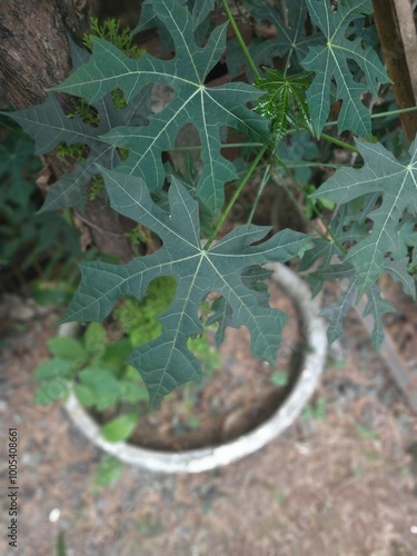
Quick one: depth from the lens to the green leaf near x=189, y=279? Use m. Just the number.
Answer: 0.850
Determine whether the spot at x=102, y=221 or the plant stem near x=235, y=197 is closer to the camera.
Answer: plant stem near x=235, y=197
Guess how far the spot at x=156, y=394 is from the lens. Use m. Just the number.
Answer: 0.839
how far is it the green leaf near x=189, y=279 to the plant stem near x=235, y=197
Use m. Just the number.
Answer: 0.098
